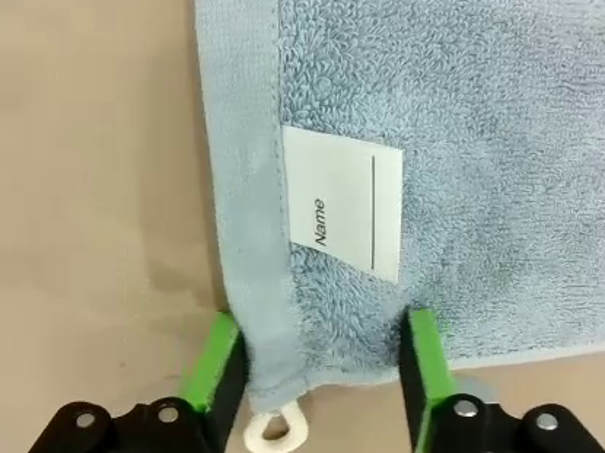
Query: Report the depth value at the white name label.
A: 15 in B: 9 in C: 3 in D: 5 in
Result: D
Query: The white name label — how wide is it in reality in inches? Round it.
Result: 1 in
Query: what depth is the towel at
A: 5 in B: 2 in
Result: A
